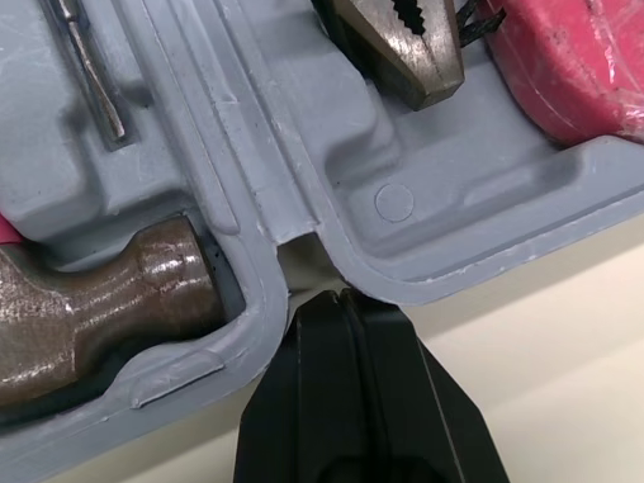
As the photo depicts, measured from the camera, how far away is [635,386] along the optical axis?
4.37 inches

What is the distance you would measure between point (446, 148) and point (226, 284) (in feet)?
0.179

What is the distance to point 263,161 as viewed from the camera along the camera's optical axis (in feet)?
0.289

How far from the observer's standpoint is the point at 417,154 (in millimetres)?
106

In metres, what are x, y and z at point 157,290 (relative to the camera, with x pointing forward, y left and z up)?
(0.084, 0.028, -0.009)

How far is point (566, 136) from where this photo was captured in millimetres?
102

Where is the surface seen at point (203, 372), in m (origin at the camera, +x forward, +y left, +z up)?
(0.081, 0.020, -0.022)

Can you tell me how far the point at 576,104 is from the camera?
96mm

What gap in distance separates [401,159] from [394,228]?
0.048ft

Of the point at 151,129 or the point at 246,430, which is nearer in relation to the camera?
the point at 246,430

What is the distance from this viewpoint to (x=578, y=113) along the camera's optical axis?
9.6cm

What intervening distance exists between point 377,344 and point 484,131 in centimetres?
5.6

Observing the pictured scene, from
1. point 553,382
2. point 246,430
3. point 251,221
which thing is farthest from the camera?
point 553,382

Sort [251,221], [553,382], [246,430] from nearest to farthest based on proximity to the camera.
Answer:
[246,430], [251,221], [553,382]

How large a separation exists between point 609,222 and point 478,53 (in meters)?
0.045

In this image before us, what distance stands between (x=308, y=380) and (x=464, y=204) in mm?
55

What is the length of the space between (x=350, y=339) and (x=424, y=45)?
0.057 m

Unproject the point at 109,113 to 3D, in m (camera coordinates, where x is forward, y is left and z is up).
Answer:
(0.094, 0.041, 0.024)

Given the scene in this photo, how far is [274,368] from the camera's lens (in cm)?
7.6

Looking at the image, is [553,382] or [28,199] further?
[553,382]

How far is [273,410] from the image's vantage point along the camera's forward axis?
67 millimetres

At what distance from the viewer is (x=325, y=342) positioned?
3.11 inches
